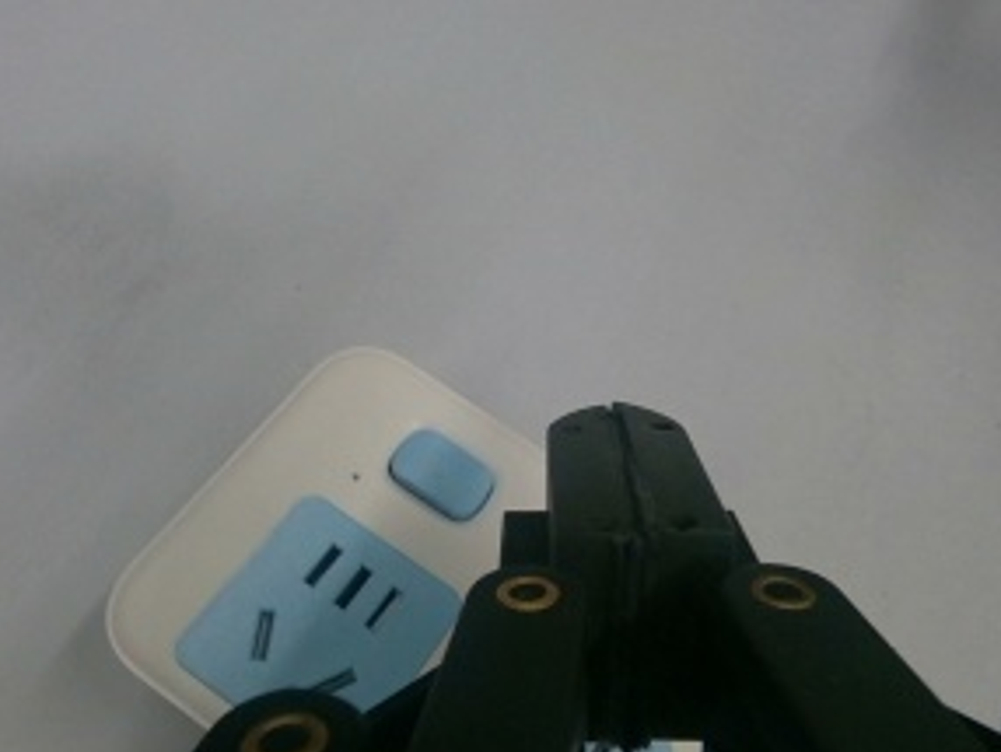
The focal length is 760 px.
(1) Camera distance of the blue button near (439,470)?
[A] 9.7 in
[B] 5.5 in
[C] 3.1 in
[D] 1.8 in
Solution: B
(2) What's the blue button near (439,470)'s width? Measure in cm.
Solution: 1.2 cm
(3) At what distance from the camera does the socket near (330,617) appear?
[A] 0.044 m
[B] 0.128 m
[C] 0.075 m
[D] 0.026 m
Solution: B
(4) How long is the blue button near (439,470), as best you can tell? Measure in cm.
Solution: 1.9 cm
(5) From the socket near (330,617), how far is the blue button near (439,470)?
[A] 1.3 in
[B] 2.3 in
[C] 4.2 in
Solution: A
